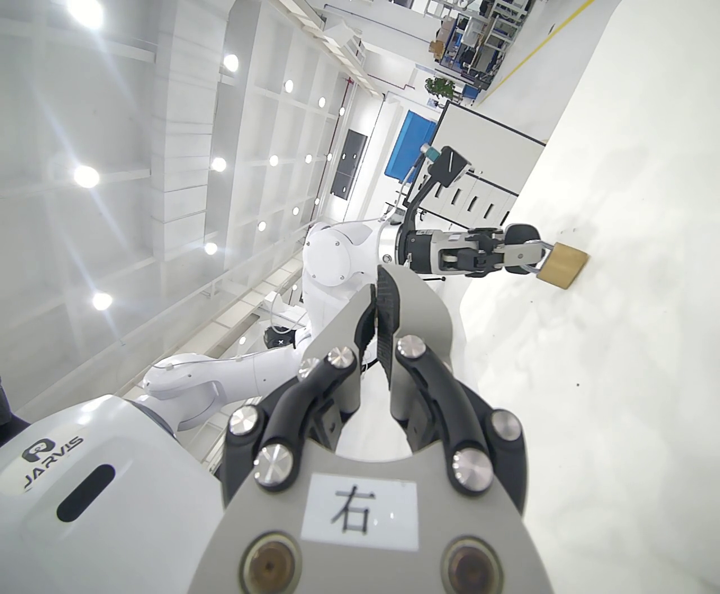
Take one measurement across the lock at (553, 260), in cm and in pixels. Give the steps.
Real size ~ 4.4 cm
Opposite edges: (545, 282), (560, 243)
Size in the image = sqrt((560 - 545)**2 + (282 - 243)**2) = 42 px
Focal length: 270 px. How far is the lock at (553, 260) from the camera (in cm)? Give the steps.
Distance from the camera = focal length * real size / size in the image = 270 * 4.4 / 42 = 28.3 cm
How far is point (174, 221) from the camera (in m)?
3.644
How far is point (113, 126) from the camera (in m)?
2.560
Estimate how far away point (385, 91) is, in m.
5.837
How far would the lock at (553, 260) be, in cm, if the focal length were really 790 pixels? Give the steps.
Distance from the camera = focal length * real size / size in the image = 790 * 4.4 / 42 = 82.8 cm
